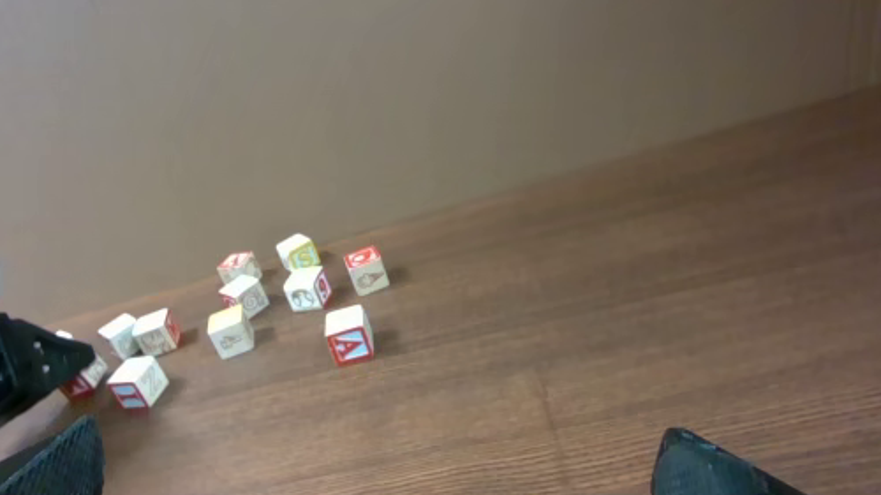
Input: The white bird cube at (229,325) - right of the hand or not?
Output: no
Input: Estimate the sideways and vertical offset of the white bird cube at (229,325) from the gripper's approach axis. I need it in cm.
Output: left: 12.6 cm, then down: 18.8 cm
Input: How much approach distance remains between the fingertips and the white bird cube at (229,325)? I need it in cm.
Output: roughly 33.3 cm
